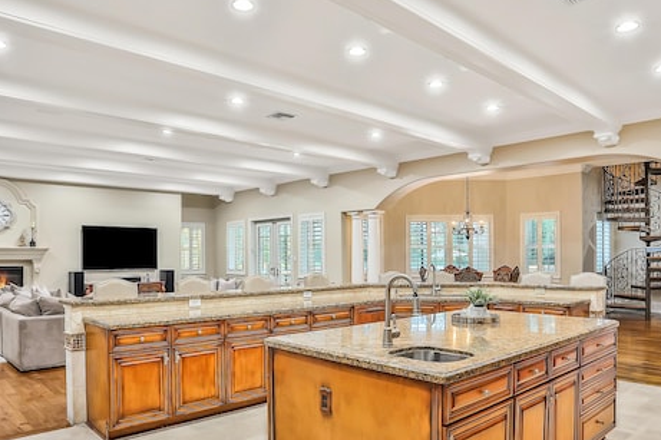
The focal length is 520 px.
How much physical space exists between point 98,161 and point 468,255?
8.50m

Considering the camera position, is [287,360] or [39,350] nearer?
[287,360]

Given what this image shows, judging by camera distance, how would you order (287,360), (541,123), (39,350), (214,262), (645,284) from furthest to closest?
(214,262) > (645,284) > (541,123) > (39,350) > (287,360)

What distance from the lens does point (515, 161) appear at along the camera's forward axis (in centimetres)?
758

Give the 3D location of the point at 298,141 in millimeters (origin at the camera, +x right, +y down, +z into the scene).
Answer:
(-468, -1139, 7684)

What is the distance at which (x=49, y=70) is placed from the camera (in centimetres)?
486

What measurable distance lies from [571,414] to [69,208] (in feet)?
35.1

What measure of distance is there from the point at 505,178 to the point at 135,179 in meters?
8.63

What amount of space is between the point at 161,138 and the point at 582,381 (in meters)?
6.40

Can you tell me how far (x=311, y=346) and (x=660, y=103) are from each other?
536cm

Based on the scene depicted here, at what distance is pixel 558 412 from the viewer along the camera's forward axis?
9.96 ft

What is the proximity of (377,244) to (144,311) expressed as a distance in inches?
233

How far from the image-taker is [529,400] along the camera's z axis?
2.75 m

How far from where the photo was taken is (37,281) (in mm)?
10515

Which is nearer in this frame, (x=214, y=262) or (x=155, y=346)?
(x=155, y=346)

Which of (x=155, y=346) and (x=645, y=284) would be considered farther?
(x=645, y=284)

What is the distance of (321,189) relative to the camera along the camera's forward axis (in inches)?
412

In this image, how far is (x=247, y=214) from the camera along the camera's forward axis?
12.5 m

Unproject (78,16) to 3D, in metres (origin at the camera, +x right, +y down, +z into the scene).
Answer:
(-1.80, -1.44, 3.76)

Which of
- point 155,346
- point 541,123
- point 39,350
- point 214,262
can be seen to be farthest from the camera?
point 214,262

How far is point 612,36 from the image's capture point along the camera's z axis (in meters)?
4.31

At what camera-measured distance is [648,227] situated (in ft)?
38.4

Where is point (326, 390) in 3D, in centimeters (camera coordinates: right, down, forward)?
(-2, 89, 265)
